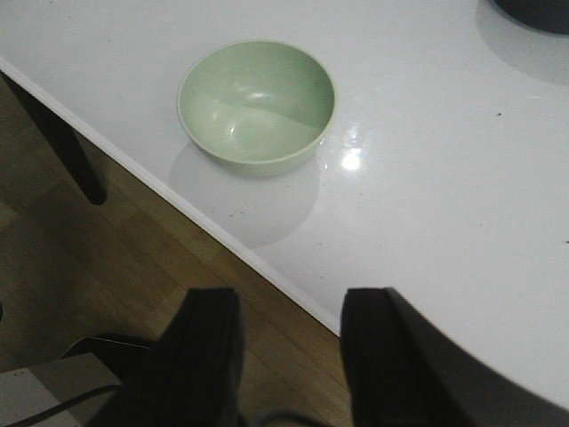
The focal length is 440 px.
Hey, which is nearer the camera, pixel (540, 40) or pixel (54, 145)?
Pixel (540, 40).
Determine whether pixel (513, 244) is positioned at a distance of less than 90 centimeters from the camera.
Yes.
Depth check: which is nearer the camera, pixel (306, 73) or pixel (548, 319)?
Pixel (548, 319).
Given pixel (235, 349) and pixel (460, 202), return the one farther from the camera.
Pixel (460, 202).
